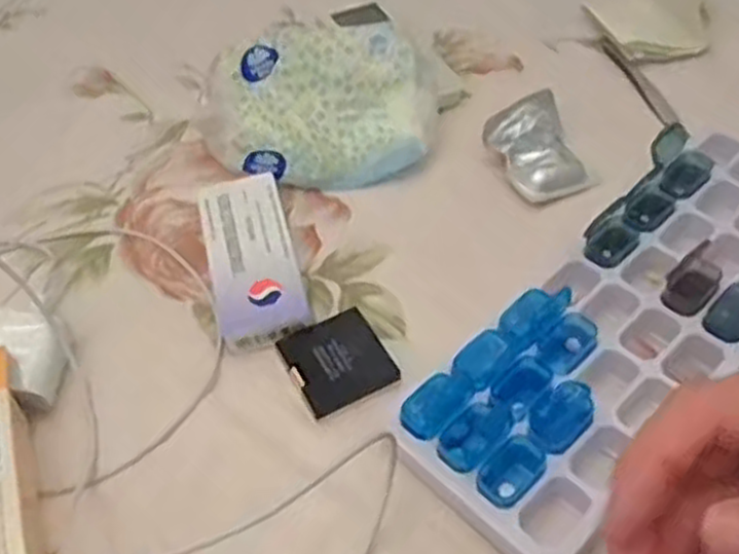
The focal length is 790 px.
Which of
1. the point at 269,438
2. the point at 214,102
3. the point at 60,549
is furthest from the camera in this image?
the point at 214,102

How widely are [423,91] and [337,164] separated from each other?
0.072 meters

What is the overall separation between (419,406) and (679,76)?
32.6cm

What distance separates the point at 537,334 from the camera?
373 mm

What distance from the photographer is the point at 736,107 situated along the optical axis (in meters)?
0.531

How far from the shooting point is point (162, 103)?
1.799 ft

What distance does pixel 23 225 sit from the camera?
476mm

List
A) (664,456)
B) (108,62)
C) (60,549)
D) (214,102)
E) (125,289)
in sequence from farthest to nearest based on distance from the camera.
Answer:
(108,62) → (214,102) → (125,289) → (60,549) → (664,456)

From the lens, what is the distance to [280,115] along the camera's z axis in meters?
0.489

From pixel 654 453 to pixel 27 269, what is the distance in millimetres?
360

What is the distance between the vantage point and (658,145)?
44.7cm

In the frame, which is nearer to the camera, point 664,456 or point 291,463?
point 664,456

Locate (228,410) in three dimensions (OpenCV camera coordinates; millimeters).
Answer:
(-69, 65, 387)

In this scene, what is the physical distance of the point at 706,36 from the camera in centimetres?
55.2

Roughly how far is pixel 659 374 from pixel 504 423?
0.258 feet

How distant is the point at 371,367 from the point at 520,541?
10.9 cm

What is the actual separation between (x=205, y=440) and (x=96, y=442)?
0.052 m

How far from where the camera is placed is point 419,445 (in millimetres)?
351

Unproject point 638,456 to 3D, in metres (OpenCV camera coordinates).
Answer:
(0.074, 0.049, 0.218)

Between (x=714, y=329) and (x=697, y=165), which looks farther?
(x=697, y=165)

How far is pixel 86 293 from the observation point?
1.424 feet

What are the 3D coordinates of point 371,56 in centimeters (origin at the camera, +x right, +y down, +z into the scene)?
(0.1, -14.1, 50.5)

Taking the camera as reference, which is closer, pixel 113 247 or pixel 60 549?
pixel 60 549
